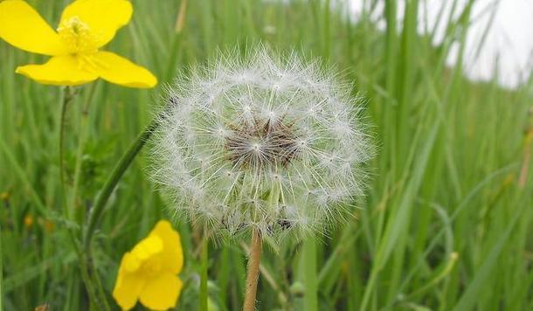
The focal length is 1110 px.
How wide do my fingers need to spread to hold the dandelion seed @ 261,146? Approximately 0.045 m
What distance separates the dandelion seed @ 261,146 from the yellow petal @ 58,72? Approximately 0.045 m
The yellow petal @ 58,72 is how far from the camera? Approximately 0.227 m
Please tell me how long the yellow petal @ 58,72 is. Approximately 0.016 m
